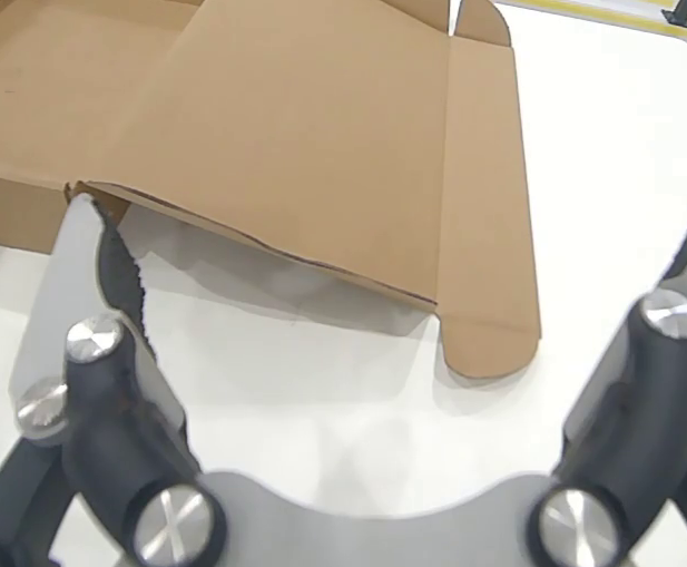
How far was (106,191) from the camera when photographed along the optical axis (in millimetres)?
270

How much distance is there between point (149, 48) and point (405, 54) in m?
0.217

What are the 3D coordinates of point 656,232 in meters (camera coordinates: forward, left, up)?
(0.377, -0.233, 0.035)

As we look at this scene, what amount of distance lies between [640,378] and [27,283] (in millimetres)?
324

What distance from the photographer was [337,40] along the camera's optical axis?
0.400 meters

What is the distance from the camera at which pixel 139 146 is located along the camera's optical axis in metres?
0.287

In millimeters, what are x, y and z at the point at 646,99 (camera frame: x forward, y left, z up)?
(463, -290, 170)

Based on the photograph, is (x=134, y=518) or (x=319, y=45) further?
(x=319, y=45)

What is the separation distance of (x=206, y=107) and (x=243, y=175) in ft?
0.182

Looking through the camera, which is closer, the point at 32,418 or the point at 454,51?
the point at 32,418

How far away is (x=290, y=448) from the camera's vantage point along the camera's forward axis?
11.14 inches

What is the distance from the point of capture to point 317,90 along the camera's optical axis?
362mm

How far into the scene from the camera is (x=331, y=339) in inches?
12.34

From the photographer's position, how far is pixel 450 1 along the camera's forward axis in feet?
1.533

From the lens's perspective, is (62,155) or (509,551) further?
(62,155)

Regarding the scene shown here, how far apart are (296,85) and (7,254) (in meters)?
0.204

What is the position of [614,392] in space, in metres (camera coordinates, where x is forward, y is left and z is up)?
(0.078, -0.039, -0.016)

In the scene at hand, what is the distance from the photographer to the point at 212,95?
0.322 m

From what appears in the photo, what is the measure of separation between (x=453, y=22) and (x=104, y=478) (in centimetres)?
52.5

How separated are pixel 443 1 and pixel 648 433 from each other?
489 mm

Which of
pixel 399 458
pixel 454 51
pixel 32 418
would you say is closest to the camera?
pixel 32 418

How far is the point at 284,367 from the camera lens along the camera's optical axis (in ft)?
0.996

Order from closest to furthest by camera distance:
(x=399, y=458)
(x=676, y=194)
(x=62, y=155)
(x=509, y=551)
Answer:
(x=509, y=551) → (x=399, y=458) → (x=62, y=155) → (x=676, y=194)
